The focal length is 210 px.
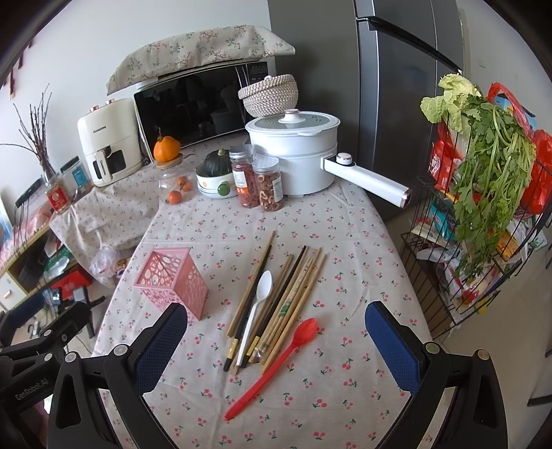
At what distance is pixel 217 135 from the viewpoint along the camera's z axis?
632mm

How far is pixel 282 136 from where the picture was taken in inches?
15.73

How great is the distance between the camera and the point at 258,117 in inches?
20.60

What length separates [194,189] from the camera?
60.4cm

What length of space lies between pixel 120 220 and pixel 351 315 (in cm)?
79.3

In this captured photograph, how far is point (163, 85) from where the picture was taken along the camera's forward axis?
0.430 metres

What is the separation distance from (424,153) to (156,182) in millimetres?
1087

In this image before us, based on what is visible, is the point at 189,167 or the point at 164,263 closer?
the point at 164,263

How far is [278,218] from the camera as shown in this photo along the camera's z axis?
473mm

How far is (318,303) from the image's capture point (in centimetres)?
31.8

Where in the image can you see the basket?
[173,282]

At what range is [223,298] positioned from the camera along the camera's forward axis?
1.115ft

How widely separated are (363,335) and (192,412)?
0.264 metres

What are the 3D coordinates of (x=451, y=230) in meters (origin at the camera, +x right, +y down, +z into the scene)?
(0.366, -0.027, 0.337)

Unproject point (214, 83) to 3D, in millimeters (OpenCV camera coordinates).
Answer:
(-198, -498, 505)

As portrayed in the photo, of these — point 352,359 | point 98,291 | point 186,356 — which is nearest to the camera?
point 352,359

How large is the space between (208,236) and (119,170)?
0.474m

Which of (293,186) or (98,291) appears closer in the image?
(293,186)
